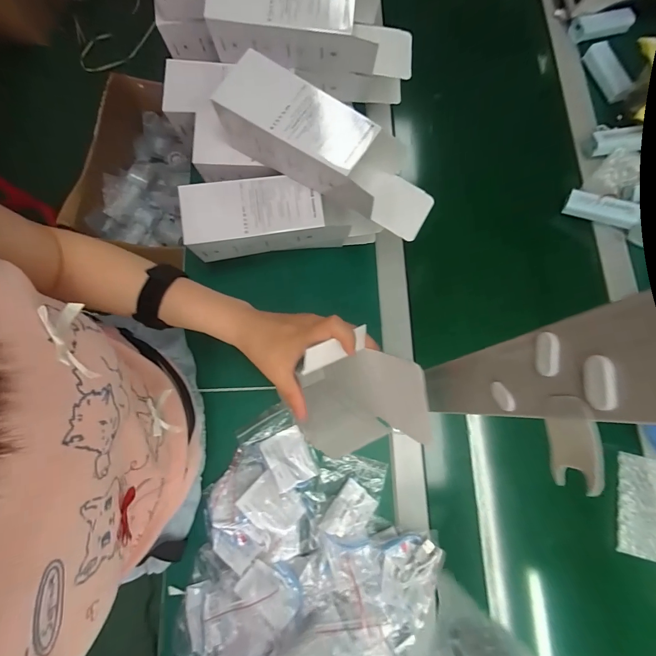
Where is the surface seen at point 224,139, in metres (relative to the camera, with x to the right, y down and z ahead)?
(-0.127, -0.231, 0.422)

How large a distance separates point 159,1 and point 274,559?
70.2cm

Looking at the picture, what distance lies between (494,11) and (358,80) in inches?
37.02

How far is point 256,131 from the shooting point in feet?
1.148

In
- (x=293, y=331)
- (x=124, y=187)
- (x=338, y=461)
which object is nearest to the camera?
(x=293, y=331)

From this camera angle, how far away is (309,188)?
0.406m

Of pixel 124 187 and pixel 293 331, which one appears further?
pixel 124 187

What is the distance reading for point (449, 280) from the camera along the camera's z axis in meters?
1.000

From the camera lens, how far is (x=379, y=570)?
16.24 inches

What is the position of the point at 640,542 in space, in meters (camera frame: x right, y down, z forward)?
(0.397, 0.273, 0.438)

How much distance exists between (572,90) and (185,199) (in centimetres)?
75.6

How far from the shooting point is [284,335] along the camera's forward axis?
0.307 meters

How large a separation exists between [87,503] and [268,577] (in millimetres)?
304

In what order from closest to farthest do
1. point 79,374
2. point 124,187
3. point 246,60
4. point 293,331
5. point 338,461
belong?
point 79,374
point 293,331
point 246,60
point 338,461
point 124,187

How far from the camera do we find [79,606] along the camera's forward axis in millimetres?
176

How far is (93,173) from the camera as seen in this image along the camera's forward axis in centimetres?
132.7

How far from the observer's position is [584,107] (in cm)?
65.2

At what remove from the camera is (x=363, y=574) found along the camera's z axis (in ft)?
1.340

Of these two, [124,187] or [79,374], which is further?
[124,187]

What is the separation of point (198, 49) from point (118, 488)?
22.90 inches

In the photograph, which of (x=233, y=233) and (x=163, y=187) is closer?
(x=233, y=233)

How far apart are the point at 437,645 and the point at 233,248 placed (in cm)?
41.5

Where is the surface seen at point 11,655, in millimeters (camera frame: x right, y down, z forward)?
(-130, 135, 141)
